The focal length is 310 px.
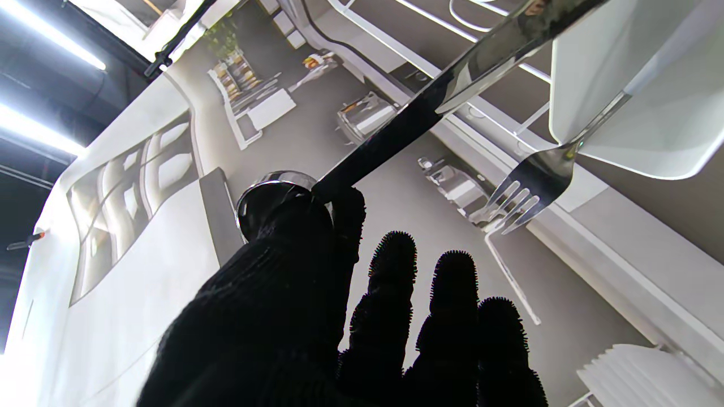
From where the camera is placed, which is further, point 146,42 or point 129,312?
point 146,42

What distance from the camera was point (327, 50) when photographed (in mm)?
726

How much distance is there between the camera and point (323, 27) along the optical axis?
0.793 metres

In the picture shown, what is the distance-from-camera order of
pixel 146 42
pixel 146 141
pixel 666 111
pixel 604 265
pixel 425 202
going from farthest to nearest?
pixel 146 42
pixel 146 141
pixel 425 202
pixel 604 265
pixel 666 111

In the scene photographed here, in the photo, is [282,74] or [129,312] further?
[282,74]

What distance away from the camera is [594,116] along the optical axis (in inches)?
5.41

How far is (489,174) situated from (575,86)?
0.989ft

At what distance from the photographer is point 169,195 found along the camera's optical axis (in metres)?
0.619

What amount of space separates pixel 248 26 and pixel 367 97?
510 mm

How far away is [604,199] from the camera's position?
13.75 inches

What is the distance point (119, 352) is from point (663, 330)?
29.05 inches

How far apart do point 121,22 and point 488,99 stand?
3.220 meters

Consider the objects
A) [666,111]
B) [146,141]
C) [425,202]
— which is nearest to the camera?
[666,111]

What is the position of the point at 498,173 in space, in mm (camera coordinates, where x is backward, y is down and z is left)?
(-407, -55, -191)

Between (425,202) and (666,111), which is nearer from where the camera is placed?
(666,111)

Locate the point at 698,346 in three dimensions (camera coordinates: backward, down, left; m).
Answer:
(-0.264, 0.115, -0.303)

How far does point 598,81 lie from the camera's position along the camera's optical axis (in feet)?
0.407

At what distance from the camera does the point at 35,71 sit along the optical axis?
2.860 m

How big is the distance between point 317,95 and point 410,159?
280mm

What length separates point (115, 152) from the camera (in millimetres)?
858

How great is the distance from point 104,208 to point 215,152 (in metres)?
0.353

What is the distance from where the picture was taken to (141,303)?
55.3 centimetres

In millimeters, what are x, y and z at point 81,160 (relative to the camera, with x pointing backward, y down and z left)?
(-908, -163, 810)
